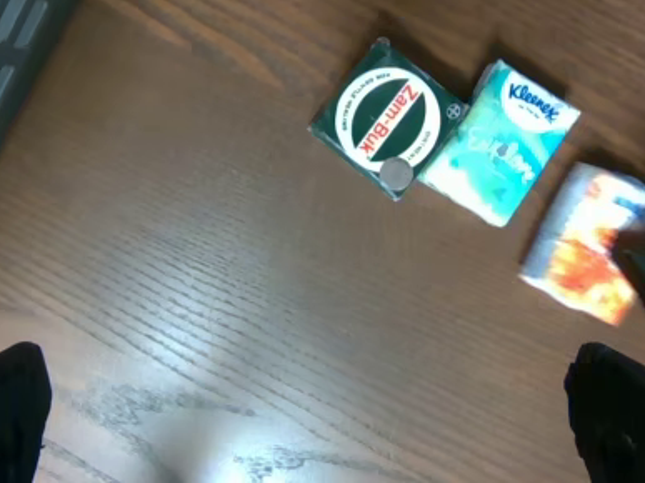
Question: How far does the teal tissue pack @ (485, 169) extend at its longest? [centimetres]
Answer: Estimated 7.3 cm.

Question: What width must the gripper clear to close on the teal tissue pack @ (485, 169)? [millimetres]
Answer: My estimate is 49 mm.

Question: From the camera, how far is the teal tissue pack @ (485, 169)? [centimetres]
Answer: Depth: 28.0 cm.

